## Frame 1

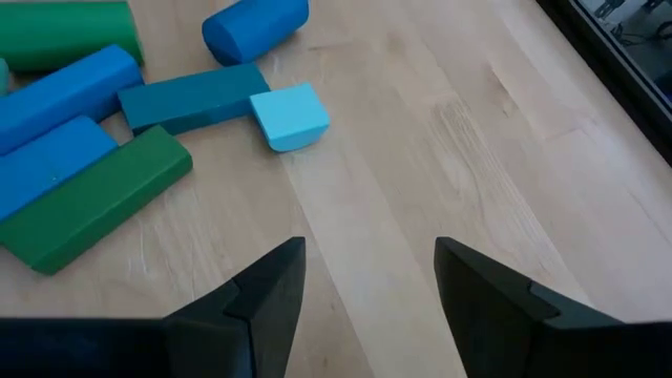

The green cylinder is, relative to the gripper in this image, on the left.
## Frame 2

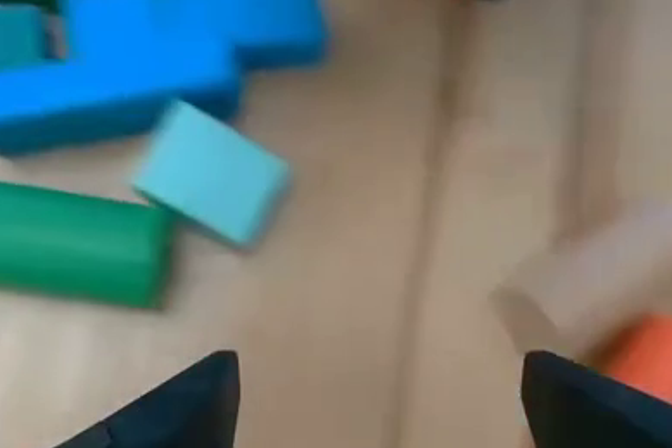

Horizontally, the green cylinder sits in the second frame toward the left.
